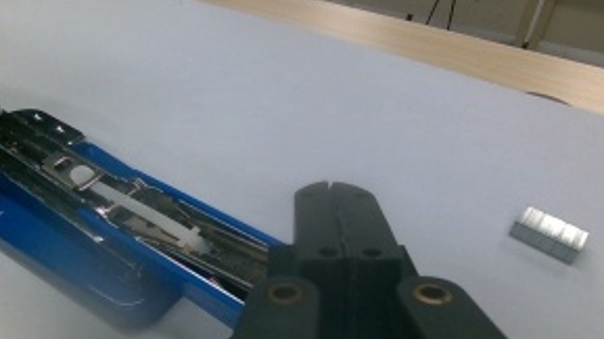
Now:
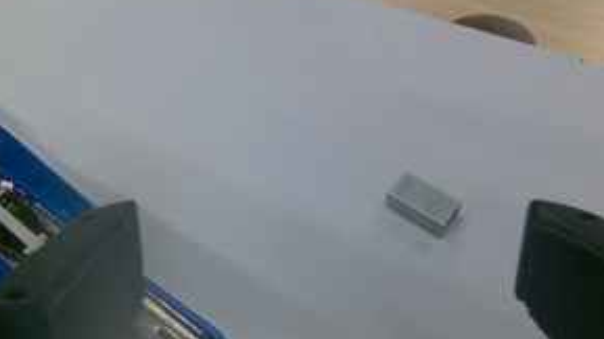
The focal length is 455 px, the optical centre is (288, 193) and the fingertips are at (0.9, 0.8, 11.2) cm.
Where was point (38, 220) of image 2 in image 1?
[186, 215]
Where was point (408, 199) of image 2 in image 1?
[538, 227]
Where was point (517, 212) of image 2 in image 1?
out of view
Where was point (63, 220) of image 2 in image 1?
[215, 216]
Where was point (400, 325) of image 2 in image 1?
out of view
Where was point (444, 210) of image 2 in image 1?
[575, 238]
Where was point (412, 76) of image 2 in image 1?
[496, 130]
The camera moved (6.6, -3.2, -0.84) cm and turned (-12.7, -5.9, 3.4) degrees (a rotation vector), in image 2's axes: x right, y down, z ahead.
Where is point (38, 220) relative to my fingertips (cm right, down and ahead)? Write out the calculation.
Same point in image 1: (186, 215)
Lens distortion: small
Corrected for the turn = (186, 215) rotated by (12.7, 5.9, -3.4) degrees = (232, 118)
Disparity in x = 232 - 38 = 194 px
Pixels from centre = 232 - 288 = -56 px
Depth = (focal length · move right - pixels from centre · move ahead) / disparity = (455 · 6.6 - (-56) · (-0.84)) / 194 = (3003 - 47.04) / 194 = 2955.96 / 194 = 15.2 cm
Right of the camera = (x - centre x) · depth / focal length = (38 - 288) · 15.2 / 455 = -8.4 cm
Down from the camera = (y - centre y) · depth / focal length = (220 - 193) · 15.2 / 455 = 0.9 cm
From the fingertips = (right, down, depth) - fingertips = (-8.4, 0.9, 15.2) - (0.9, 0.8, 11.2) = (-9.3, 0.1, 4.0) cm
Between the fingers? no
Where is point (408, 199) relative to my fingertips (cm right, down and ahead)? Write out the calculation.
Same point in image 1: (538, 227)
Lens distortion: small
Corrected for the turn = (538, 227) rotated by (12.7, 5.9, -3.4) degrees = (605, 107)
Disparity in x = 605 - 408 = 197 px
Pixels from centre = 605 - 288 = 317 px
Depth = (focal length · move right - pixels from centre · move ahead) / disparity = (455 · 6.6 - 317 · (-0.84)) / 197 = (3003 - (-266.28)) / 197 = 3269.28 / 197 = 16.6 cm
Right of the camera = (x - centre x) · depth / focal length = (408 - 288) · 16.6 / 455 = 4.4 cm
Down from the camera = (y - centre y) · depth / focal length = (199 - 193) · 16.6 / 455 = 0.2 cm
From the fingertips = (right, down, depth) - fingertips = (4.4, 0.2, 16.6) - (0.9, 0.8, 11.2) = (3.5, -0.6, 5.4) cm
Between the fingers? no
